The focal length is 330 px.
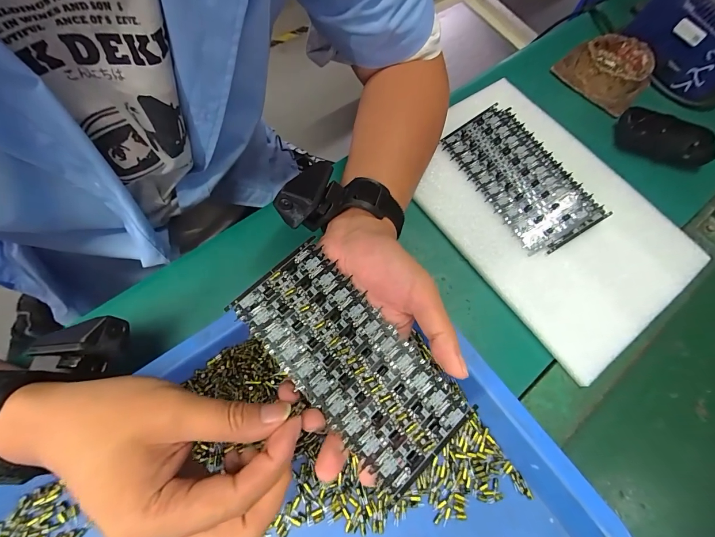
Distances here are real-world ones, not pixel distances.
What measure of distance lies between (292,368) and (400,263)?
0.336 ft

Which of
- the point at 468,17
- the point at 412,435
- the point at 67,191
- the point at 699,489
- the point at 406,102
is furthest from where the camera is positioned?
the point at 468,17

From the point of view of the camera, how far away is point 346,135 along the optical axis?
3.870ft

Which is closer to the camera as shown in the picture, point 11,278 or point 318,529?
point 318,529

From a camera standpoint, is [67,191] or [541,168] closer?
[67,191]

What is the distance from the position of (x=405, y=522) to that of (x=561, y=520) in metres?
0.125

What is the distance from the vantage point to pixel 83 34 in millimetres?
215

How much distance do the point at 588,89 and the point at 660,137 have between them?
4.05 inches

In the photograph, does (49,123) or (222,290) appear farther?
(222,290)

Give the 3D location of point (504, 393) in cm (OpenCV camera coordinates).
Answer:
(11.7, 10.0, 26.3)

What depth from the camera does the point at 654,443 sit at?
61.4 cm

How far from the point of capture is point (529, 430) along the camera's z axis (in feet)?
0.831

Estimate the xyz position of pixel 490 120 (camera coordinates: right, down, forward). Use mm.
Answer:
(151, -168, 374)

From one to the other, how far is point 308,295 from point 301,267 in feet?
0.073

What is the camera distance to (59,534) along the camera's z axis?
243 millimetres

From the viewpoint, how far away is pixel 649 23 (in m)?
0.422

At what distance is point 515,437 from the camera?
26.2 centimetres

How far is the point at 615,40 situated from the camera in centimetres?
42.8

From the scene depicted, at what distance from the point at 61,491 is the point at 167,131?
0.294 meters

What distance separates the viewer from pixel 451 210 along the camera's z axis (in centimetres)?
36.3

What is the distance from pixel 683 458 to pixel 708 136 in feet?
1.751

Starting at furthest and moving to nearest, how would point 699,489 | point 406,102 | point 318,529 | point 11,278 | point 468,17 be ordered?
point 468,17 → point 699,489 → point 11,278 → point 406,102 → point 318,529

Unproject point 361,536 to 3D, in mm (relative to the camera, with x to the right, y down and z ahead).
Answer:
(3, 201, 248)
